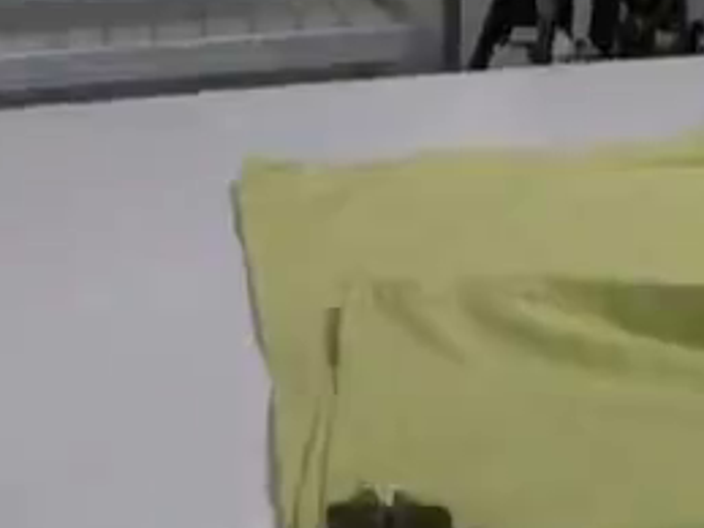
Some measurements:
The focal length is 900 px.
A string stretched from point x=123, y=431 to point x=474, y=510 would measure 11.0 centimetres.
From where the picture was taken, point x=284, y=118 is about 55.5 centimetres away.
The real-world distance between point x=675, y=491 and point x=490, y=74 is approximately 43.1 centimetres.
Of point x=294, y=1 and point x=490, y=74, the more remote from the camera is point x=294, y=1.
